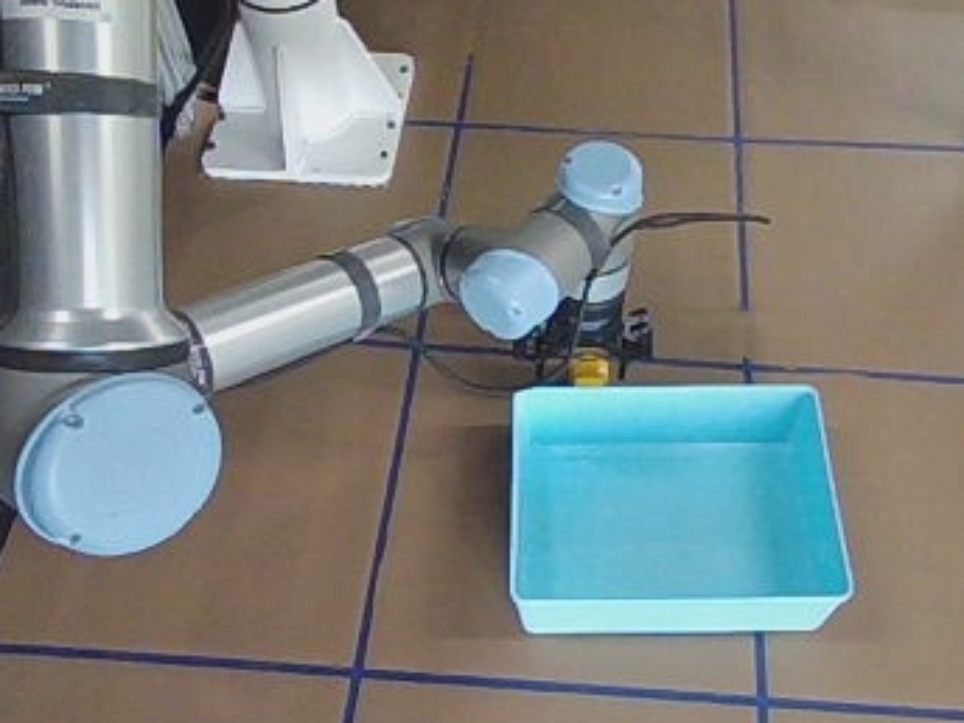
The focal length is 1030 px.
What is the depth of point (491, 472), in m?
1.147
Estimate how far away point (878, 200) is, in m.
1.399
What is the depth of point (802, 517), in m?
1.110
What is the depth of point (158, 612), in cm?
106.0
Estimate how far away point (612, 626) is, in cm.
102.8
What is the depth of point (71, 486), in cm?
59.5
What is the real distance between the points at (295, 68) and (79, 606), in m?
0.718
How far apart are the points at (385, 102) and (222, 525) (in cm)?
66.3
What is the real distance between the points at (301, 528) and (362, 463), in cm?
9.9
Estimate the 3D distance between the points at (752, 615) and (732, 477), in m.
0.181
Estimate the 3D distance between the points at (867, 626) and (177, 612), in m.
0.704
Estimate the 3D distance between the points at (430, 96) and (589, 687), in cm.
90.8
